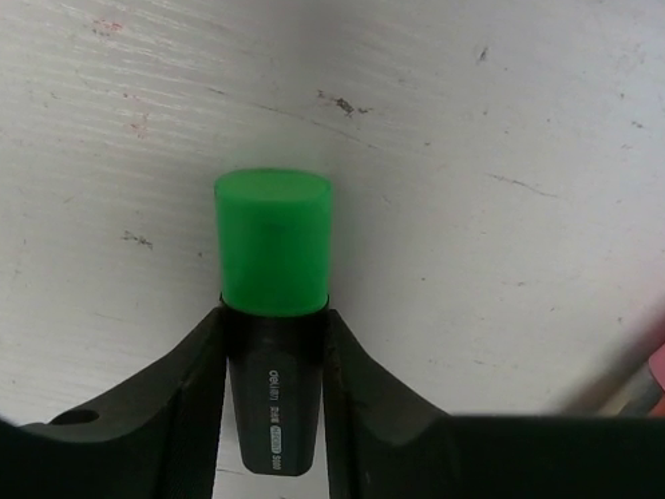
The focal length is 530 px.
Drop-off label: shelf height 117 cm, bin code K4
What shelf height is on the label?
117 cm
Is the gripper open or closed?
The gripper is closed around a marker with a green cap.
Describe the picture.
A black gripper holds a dark marker with a green cap over a scuffed, whitish surface, with something pinkish-red partly visible at the right edge.
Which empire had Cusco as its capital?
The Inca Empire
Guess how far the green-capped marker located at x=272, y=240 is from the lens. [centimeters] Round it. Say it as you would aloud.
twelve centimetres
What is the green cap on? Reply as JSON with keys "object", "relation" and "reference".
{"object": "green cap", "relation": "on", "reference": "black marker body"}
